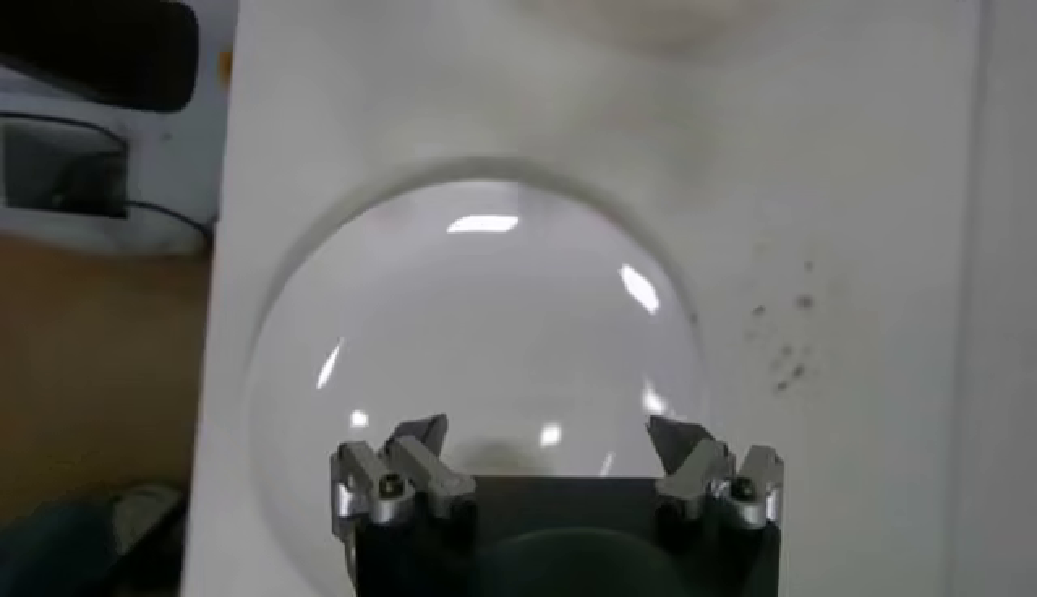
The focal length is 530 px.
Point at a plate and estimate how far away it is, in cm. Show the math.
Pixel: (488, 326)
Opposite edges: (250, 415), (674, 291)
Size in pixels = sqrt((674 - 250)^2 + (415 - 291)^2) = 442 px
Physical size ≈ 30.1 cm
Distance = focal length * physical size / size in pixels = 530 * 30.1 / 442 = 36.1 cm
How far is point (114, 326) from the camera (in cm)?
101.2
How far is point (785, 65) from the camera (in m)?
0.426
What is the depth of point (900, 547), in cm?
44.1
